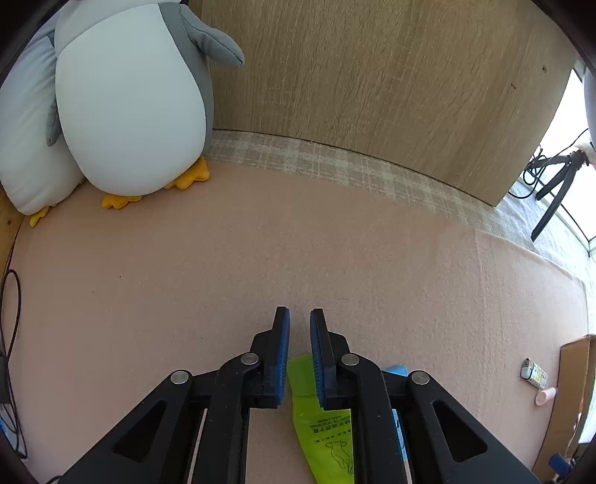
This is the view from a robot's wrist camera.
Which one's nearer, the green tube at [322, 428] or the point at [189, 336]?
the green tube at [322, 428]

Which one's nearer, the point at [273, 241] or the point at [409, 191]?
the point at [273, 241]

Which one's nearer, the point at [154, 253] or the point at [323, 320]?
the point at [323, 320]

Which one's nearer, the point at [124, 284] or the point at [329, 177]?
the point at [124, 284]

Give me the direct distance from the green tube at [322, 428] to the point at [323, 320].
about 6.4 cm

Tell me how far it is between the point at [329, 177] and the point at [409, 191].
about 8.4 cm

